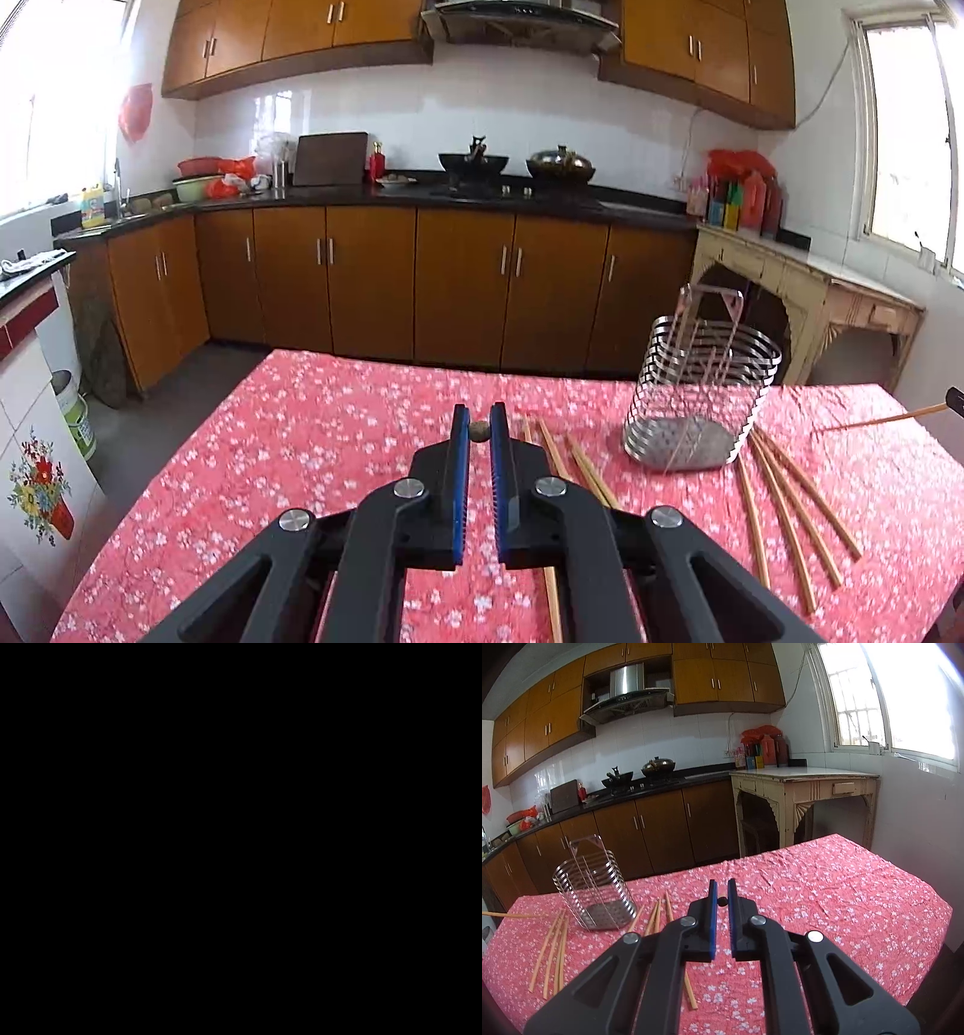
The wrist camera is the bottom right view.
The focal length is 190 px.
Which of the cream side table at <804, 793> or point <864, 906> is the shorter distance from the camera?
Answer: Point <864, 906>
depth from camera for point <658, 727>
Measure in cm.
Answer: 156.7 cm
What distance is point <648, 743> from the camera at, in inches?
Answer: 63.0 in
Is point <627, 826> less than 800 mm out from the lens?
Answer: No
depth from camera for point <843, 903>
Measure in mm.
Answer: 281 mm
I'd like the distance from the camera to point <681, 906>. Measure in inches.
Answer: 13.5 in
